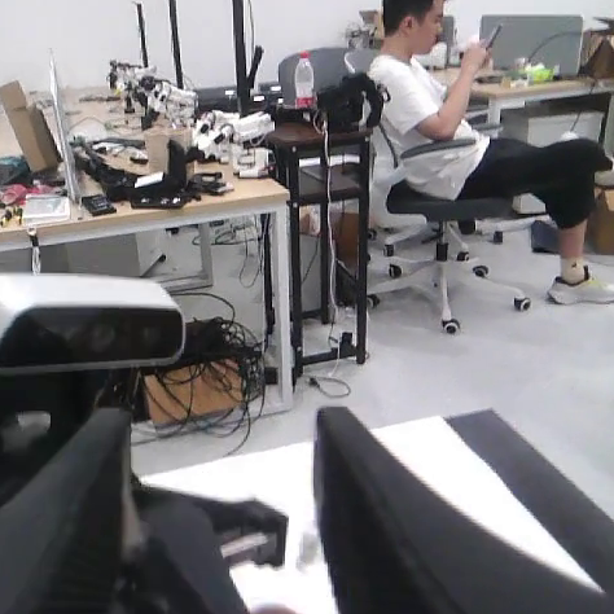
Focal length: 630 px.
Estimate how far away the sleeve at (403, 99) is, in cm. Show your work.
Real size ≈ 21.3 cm
Edges: (384, 71), (419, 122)
Size in the image = √((419 - 384)² + (122 - 71)²) = 62 px
Distance = focal length × real size / size in the image = 630 × 21.3 / 62 = 216.4 cm
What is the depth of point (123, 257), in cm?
309.8
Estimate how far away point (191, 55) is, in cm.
405.0
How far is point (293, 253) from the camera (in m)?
2.16
